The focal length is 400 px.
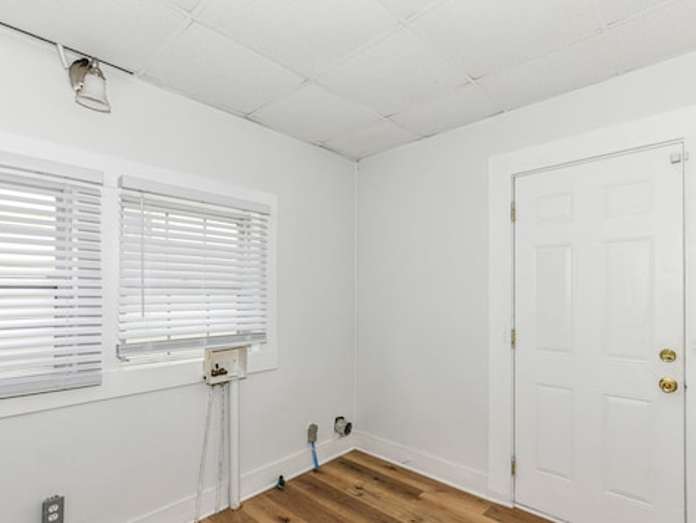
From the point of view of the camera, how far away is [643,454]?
1.98 metres

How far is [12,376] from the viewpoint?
189 centimetres

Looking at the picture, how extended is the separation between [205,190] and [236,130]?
1.61ft

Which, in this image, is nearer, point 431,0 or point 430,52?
point 431,0

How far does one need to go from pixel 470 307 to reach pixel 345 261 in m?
1.17

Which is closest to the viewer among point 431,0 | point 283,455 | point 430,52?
point 431,0

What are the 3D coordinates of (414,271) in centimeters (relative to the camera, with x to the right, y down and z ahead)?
(52, 8, 310)

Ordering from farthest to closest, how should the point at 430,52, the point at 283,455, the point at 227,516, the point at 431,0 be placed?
the point at 283,455
the point at 227,516
the point at 430,52
the point at 431,0

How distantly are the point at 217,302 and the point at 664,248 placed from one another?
2.53m

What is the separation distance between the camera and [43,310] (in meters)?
1.99

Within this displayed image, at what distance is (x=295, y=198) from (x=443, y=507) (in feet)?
7.68

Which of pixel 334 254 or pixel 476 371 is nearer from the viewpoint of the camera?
pixel 476 371

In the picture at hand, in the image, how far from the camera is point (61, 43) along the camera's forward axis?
2.03 metres

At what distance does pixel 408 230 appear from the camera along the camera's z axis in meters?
3.15

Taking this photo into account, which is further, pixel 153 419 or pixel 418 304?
pixel 418 304

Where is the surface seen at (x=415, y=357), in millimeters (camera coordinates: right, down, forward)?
(527, 735, 3051)

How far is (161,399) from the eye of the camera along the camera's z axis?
2.35 meters

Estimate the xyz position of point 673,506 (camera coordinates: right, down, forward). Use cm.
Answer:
(161, 121, 188)

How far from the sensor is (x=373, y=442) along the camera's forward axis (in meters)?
3.29

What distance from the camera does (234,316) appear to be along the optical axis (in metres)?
2.69

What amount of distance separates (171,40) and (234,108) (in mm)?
690

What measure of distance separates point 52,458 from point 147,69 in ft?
6.52

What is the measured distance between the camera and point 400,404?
313cm
